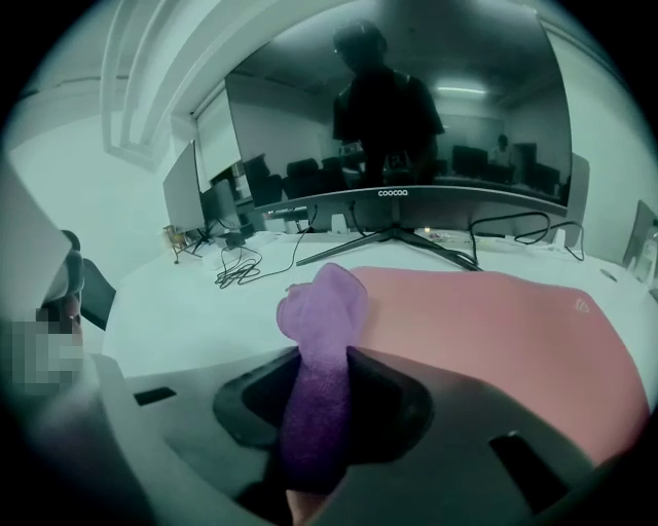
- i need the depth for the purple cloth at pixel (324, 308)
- Depth: 0.103 metres.
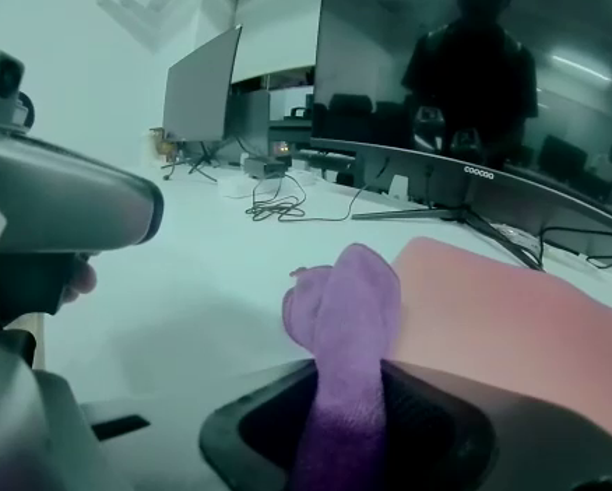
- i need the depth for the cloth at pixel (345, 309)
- Depth: 0.102 metres.
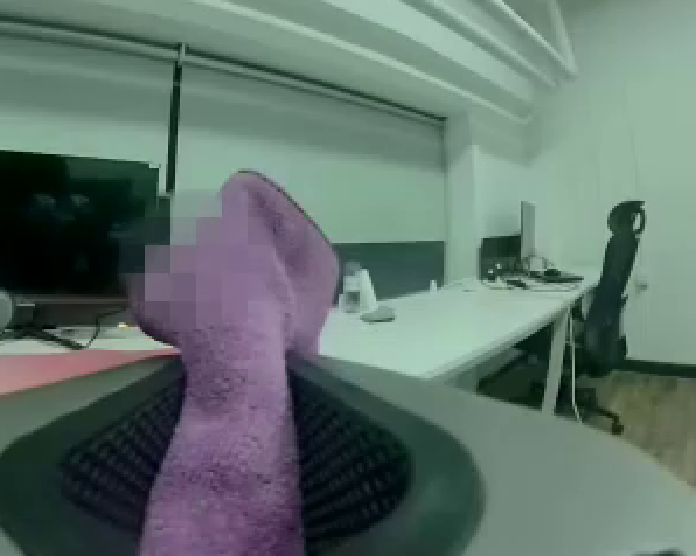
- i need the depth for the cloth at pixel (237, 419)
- Depth: 0.097 metres.
